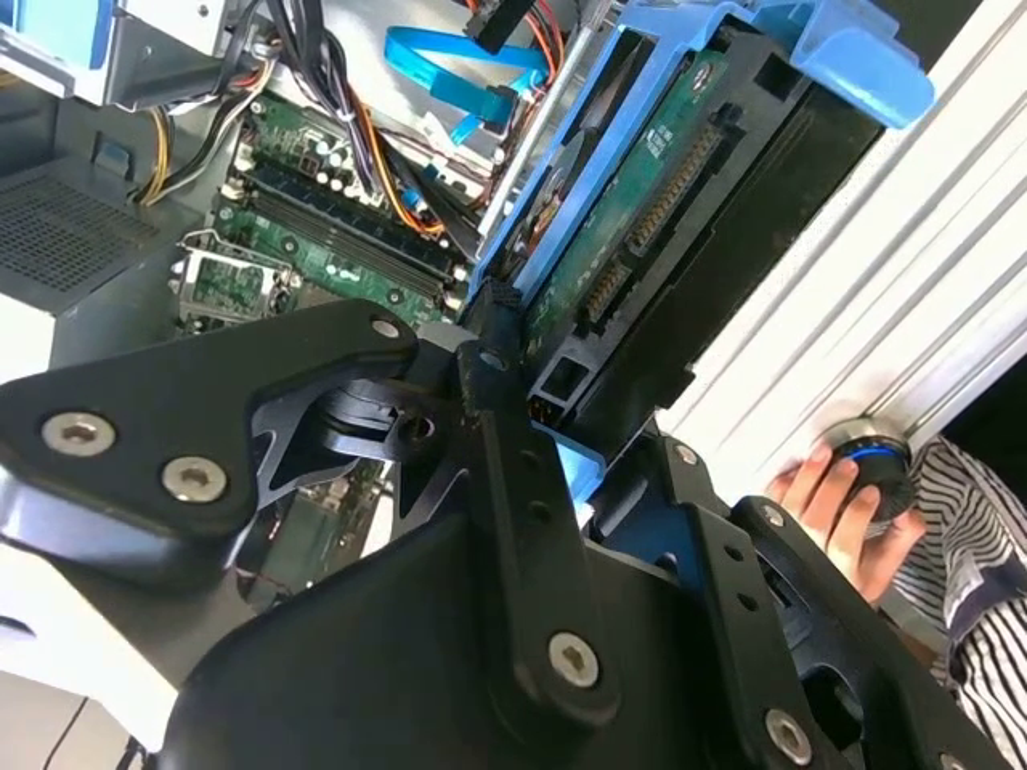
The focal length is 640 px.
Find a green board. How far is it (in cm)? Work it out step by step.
Pixel: (633, 185)
Edges: (526, 351), (718, 53)
Apparent size = sqrt((718 - 526)^2 + (351 - 53)^2) = 354 px
Physical size: about 6.6 cm
Depth = focal length * physical size / apparent size = 640 * 6.6 / 354 = 11.9 cm
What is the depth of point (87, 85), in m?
0.232
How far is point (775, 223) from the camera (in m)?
0.104
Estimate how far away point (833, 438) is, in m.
0.478
